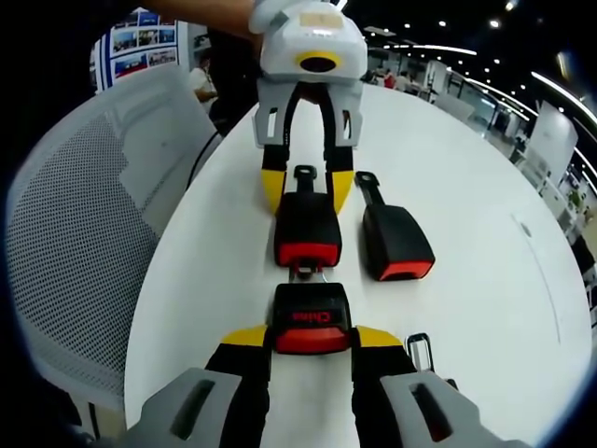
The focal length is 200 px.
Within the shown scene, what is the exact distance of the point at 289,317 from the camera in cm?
10.7

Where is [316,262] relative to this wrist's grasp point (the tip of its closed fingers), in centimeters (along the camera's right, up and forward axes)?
(0.5, 3.8, 2.5)

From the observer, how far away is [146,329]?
11.4 centimetres

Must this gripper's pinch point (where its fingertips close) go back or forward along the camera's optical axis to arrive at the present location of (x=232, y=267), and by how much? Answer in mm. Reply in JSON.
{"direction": "forward", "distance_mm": 36}

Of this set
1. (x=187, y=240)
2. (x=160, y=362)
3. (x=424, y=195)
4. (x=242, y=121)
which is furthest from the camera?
(x=242, y=121)

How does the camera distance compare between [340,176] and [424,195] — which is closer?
[340,176]

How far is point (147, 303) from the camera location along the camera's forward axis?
129 millimetres

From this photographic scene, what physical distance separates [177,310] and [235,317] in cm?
5.3

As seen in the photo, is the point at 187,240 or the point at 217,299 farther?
the point at 187,240

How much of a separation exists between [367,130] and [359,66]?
12.11 inches

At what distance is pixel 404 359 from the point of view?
0.065 metres

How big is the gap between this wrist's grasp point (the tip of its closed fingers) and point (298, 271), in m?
0.042

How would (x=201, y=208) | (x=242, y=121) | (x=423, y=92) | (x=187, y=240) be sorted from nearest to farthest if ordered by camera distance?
1. (x=187, y=240)
2. (x=201, y=208)
3. (x=242, y=121)
4. (x=423, y=92)

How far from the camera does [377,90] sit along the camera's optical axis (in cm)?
96.1

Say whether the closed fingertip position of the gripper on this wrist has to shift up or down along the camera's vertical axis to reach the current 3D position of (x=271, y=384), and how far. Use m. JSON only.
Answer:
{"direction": "down", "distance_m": 0.041}

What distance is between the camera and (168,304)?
132mm

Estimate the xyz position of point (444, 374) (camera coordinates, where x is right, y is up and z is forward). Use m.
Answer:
(0.116, -0.118, 0.100)

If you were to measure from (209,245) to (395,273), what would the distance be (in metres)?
0.168

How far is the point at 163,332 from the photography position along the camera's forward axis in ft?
0.382

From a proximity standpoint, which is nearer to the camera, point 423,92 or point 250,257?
point 250,257

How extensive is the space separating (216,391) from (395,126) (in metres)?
0.587

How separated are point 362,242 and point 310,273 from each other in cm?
6.4

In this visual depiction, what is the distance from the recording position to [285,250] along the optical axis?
14.4cm

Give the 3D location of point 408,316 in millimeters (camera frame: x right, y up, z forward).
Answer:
(86, -70, 137)

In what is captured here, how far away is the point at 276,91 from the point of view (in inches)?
5.35

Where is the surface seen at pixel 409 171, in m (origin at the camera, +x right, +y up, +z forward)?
(0.173, 0.100, 0.282)

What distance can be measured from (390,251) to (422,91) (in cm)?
550.2
